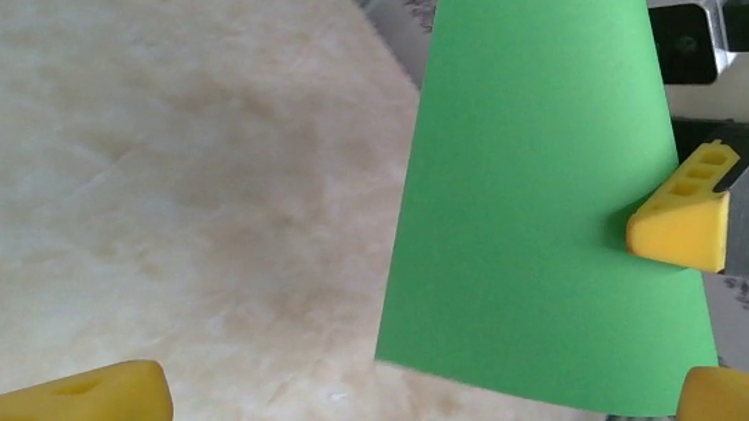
Input: If the image were rotated by four quarter turns, would the green paper located at column 518, row 293 sit on the right or left?
A: left
B: right
Output: B
Input: If the camera turned toward the green paper located at column 518, row 293 and badly overshot, from which edge of the view would the green paper located at column 518, row 293 leave, right or left?
A: right
B: left
Output: B
